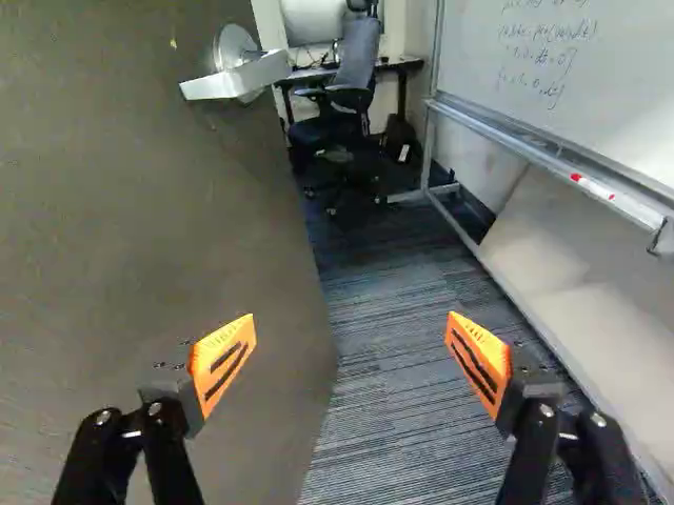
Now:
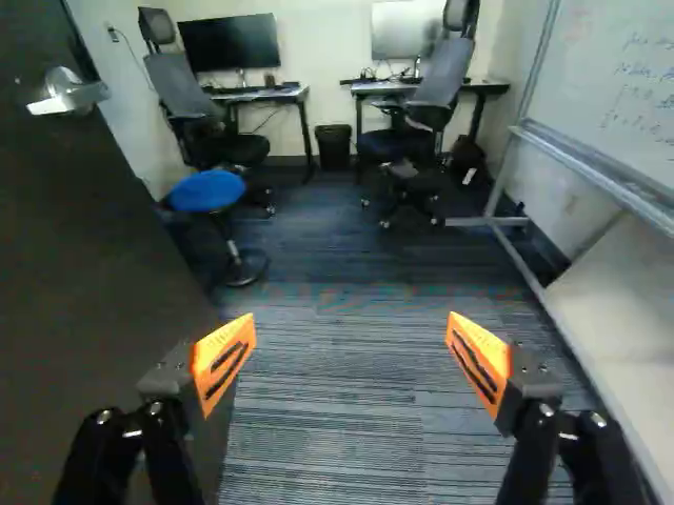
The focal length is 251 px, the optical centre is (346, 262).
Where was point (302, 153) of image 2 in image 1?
hidden
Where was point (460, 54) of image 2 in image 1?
[369, 34]
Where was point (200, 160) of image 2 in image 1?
hidden
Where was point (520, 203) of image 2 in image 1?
[451, 171]
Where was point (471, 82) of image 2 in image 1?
[389, 61]
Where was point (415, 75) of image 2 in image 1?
[335, 59]
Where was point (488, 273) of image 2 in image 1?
[430, 240]
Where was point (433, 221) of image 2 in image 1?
[376, 200]
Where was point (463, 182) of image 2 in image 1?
[399, 159]
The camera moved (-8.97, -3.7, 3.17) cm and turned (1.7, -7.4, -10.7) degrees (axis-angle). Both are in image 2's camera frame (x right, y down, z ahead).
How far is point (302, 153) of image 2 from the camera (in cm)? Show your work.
Same point in image 1: hidden, so can't triangulate
Depth ≈ 289.6 cm
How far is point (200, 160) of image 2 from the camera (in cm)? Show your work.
Same point in image 1: hidden, so can't triangulate
Depth ≈ 168.3 cm
